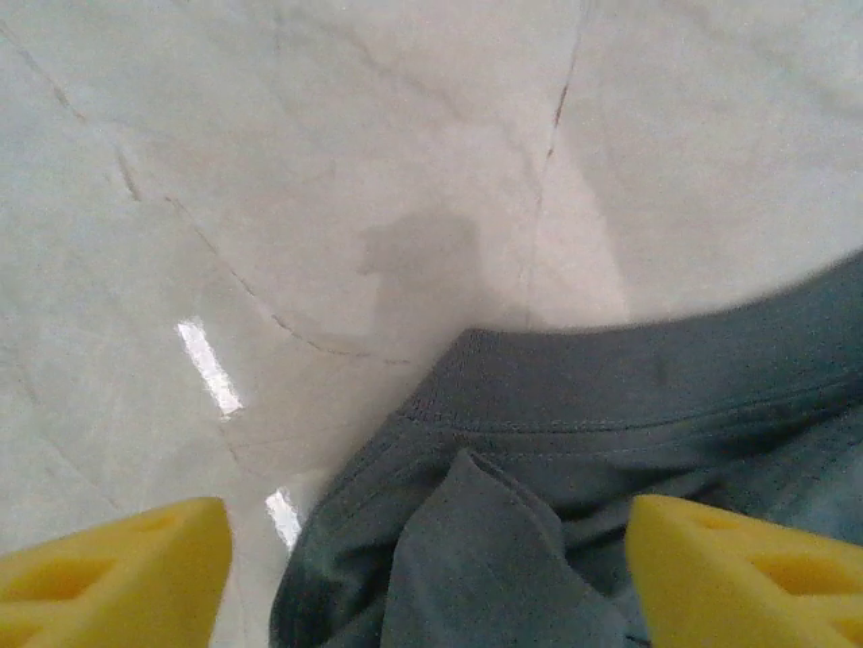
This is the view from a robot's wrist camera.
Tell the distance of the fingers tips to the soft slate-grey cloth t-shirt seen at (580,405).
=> 55 mm
